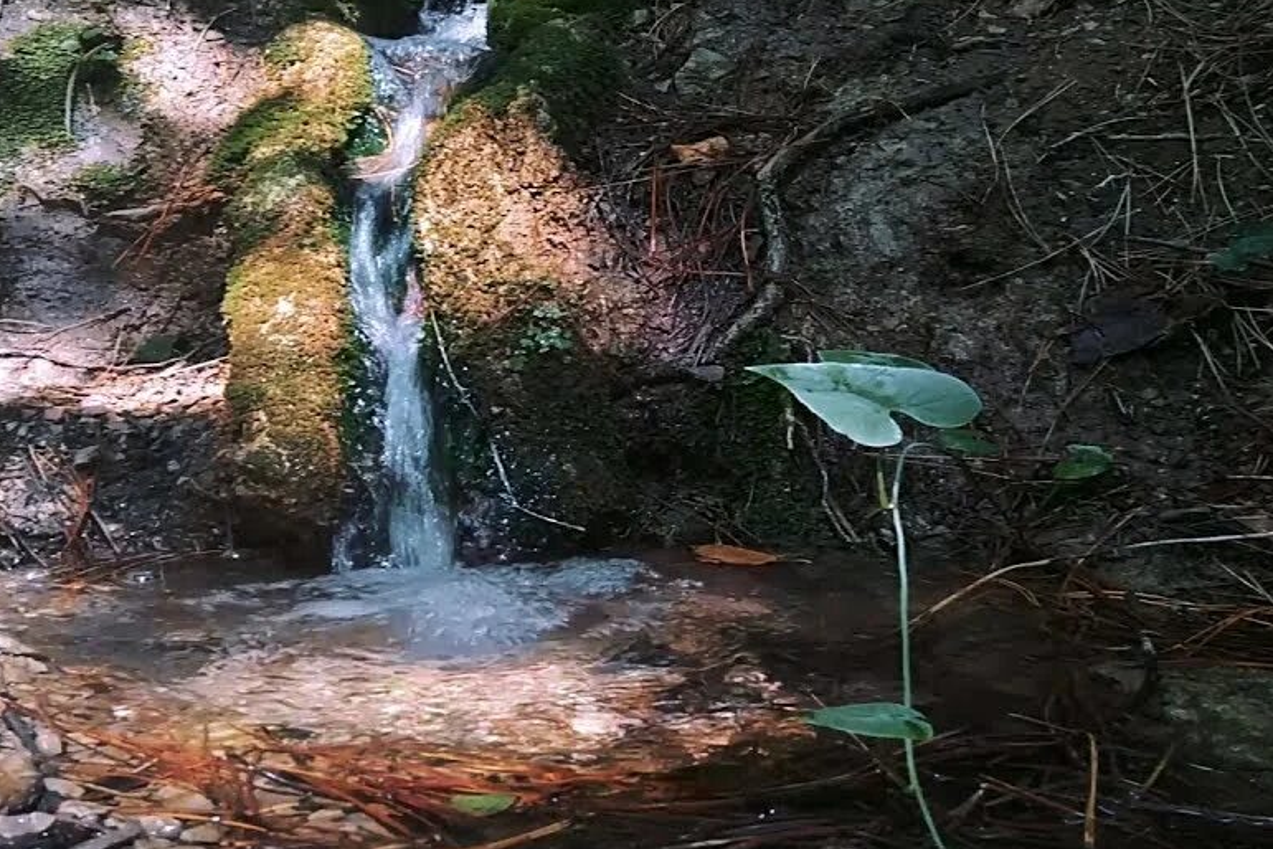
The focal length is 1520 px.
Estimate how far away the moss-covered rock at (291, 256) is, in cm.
88.6
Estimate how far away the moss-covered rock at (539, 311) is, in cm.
86.8
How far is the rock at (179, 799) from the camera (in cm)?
47.5
